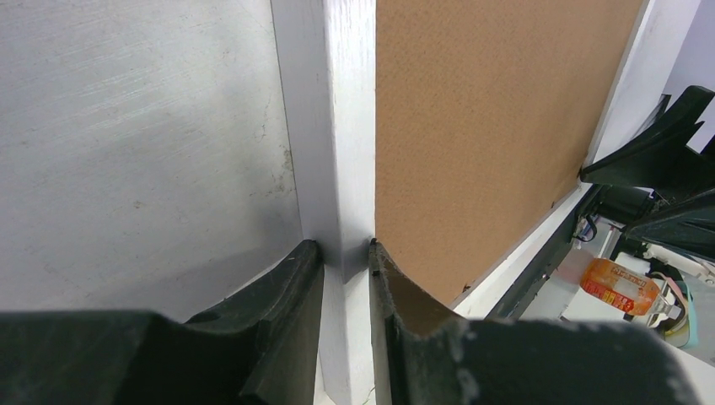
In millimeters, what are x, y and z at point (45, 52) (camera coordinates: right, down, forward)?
(-66, -33, 76)

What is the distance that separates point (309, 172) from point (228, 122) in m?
0.031

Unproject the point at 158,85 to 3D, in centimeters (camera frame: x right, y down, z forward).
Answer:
(-5.1, -3.1, 9.4)

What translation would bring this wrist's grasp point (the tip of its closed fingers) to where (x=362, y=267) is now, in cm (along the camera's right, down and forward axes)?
(0.8, 0.8, 0.1)

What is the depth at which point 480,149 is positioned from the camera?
0.634 feet

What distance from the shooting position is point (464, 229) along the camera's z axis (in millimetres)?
220

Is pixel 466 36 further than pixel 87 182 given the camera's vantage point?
Yes

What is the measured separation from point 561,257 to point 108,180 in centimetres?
65.4

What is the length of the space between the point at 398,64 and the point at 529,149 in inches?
6.14

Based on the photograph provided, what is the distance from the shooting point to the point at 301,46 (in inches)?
4.05

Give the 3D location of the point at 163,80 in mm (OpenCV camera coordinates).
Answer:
(-50, -33, 94)

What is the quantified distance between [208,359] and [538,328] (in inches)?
1.45

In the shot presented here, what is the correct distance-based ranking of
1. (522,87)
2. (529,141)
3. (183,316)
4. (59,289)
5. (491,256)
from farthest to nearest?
(491,256) > (529,141) > (522,87) > (183,316) > (59,289)

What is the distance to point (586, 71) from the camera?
10.40 inches

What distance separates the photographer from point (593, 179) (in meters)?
0.367

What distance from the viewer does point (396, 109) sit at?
134 mm

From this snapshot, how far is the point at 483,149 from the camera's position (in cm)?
19.5

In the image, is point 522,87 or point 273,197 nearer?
point 273,197

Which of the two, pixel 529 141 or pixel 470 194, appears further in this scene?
pixel 529 141

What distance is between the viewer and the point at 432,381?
0.032m

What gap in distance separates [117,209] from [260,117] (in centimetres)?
4.9

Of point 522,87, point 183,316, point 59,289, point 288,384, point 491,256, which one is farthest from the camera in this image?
point 491,256

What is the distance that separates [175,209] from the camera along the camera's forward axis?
0.361 feet

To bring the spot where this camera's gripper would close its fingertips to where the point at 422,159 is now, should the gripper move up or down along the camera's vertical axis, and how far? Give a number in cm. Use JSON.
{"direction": "up", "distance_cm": 3.8}

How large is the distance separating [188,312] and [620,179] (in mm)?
407

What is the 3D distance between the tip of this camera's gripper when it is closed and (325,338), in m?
0.057

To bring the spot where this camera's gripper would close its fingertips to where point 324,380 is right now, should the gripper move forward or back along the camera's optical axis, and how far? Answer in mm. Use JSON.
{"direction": "forward", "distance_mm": 56}
